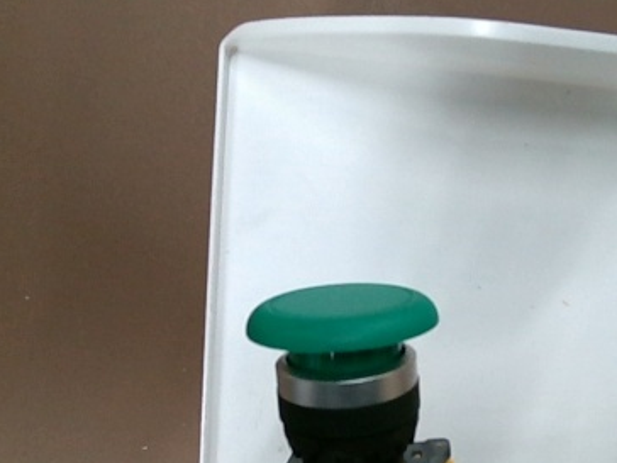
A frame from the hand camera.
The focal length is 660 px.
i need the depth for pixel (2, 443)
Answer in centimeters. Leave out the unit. 35.5
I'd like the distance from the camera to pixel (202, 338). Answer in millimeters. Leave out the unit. 338
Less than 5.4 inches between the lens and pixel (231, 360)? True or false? False.
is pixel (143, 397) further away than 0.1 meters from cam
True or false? True.
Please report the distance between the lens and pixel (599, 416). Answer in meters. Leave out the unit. 0.247
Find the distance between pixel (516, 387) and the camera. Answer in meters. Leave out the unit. 0.249
